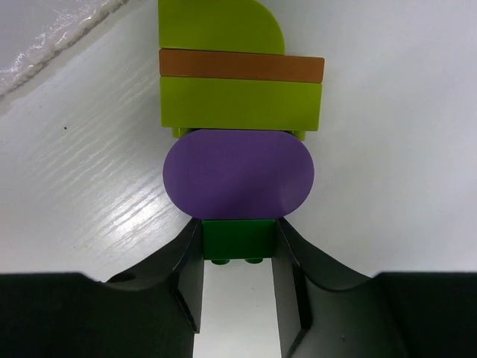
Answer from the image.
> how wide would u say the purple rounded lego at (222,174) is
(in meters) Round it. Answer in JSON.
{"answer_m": 0.04}
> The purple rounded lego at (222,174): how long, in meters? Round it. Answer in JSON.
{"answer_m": 0.06}
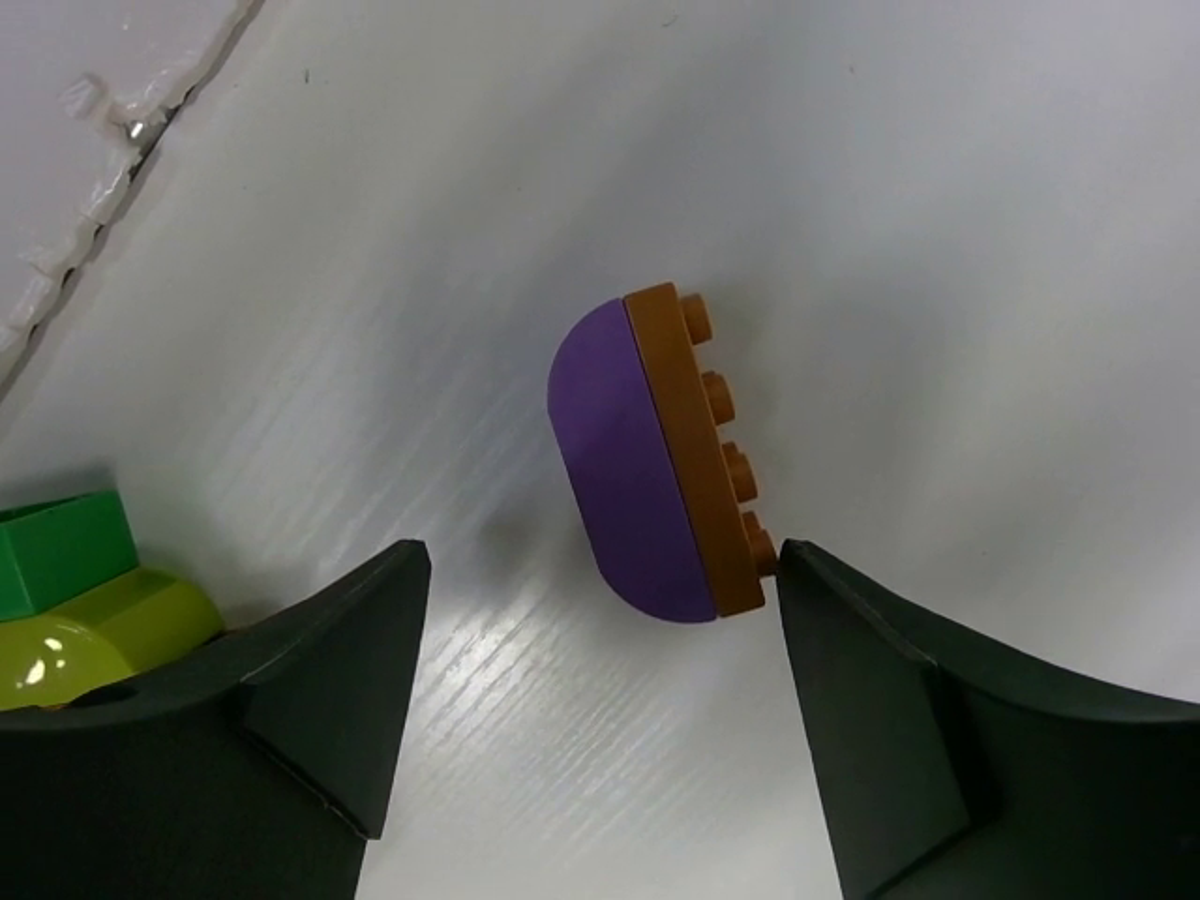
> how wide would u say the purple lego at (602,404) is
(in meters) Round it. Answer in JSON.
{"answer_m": 0.02}
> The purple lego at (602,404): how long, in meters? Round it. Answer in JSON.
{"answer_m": 0.06}
